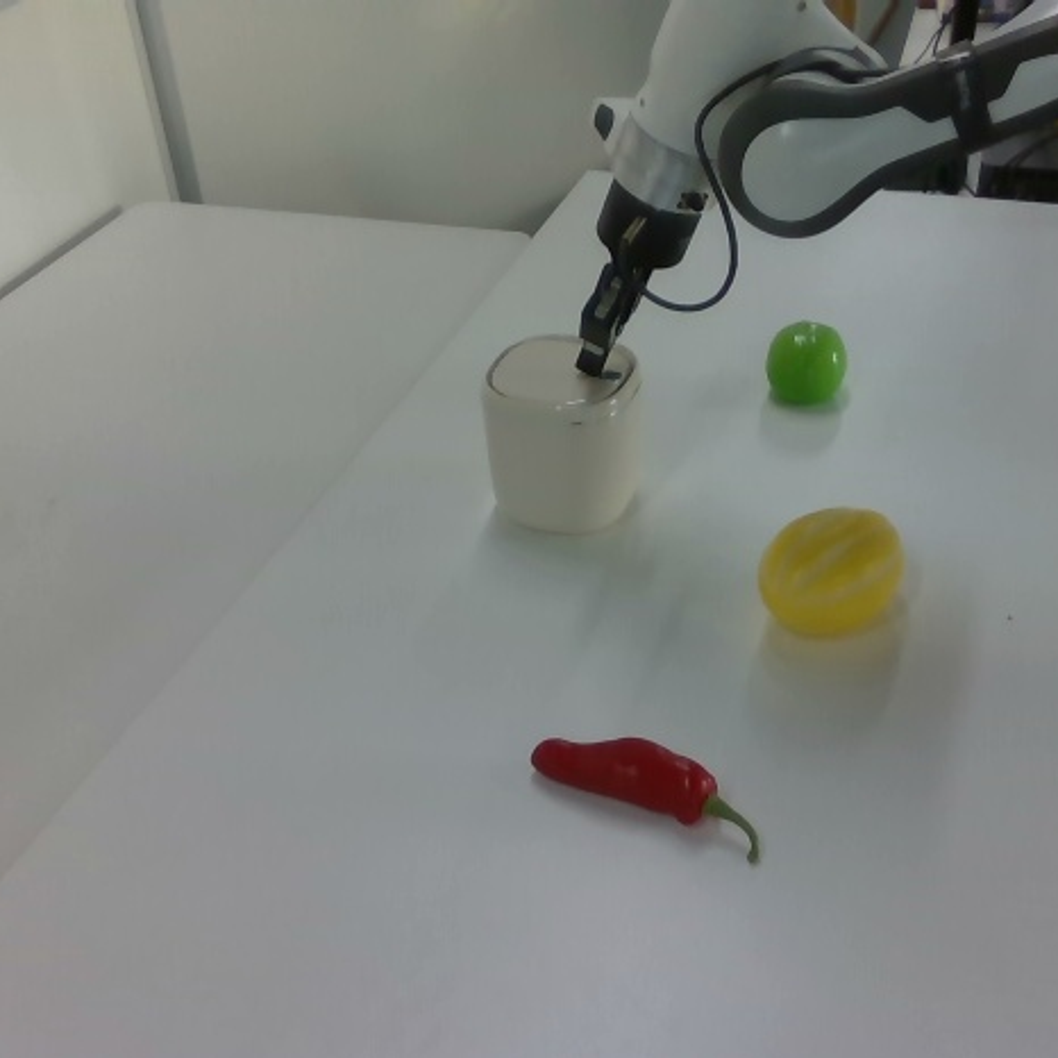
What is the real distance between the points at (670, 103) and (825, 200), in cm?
15.6
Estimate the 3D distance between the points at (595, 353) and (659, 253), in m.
0.121
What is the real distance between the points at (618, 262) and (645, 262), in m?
0.021
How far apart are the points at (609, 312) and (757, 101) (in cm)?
22.4
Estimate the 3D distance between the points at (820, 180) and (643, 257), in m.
0.204
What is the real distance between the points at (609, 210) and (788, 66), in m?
0.183
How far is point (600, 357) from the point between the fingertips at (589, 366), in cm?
2.1
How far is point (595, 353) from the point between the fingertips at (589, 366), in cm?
2.9
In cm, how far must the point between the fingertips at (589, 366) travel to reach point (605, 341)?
6.7
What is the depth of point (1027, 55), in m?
0.832
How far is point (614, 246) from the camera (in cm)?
107.4
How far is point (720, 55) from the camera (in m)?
0.951
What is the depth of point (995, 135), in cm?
86.0
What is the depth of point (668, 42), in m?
0.970
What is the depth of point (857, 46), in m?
0.962
